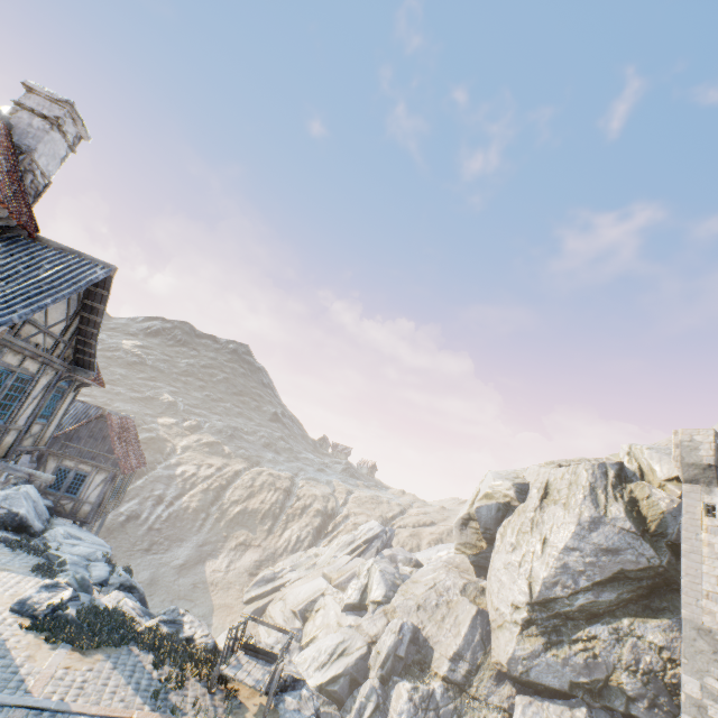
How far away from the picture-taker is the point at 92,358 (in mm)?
11594

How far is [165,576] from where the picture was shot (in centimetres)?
3669

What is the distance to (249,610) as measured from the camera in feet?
115

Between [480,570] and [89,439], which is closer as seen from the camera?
[89,439]

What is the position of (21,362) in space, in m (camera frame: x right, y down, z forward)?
(-8.67, 0.10, 9.23)

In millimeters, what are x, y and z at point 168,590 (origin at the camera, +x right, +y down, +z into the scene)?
(-18556, 22606, 35031)

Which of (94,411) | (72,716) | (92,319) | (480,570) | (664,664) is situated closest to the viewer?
(72,716)

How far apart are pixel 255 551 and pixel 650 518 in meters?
40.7

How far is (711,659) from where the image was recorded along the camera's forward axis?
1619 centimetres

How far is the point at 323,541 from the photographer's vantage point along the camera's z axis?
4912 cm

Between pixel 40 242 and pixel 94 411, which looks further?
pixel 94 411

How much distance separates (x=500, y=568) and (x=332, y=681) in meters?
14.0

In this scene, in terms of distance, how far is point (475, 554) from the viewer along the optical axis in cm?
3116

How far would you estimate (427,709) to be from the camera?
871 inches

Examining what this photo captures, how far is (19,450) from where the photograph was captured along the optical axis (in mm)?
12570

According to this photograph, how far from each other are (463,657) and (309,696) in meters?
18.7

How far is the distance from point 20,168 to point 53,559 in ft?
47.4

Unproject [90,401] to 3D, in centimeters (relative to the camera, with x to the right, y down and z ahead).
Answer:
(-4594, 719, 6138)

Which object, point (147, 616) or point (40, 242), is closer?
point (40, 242)

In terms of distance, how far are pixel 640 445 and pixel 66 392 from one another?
3460cm

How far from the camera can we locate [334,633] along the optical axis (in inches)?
1147

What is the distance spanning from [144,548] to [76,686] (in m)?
36.7

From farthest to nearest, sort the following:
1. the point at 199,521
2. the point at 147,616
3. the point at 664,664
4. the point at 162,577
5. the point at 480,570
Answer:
the point at 199,521 > the point at 162,577 > the point at 480,570 > the point at 664,664 > the point at 147,616
